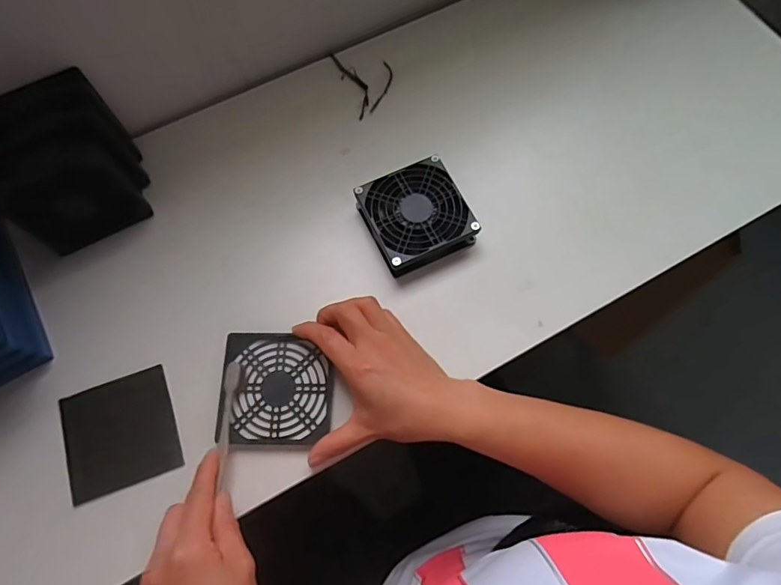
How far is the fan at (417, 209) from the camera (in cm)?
46.5
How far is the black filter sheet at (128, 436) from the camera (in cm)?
41.4
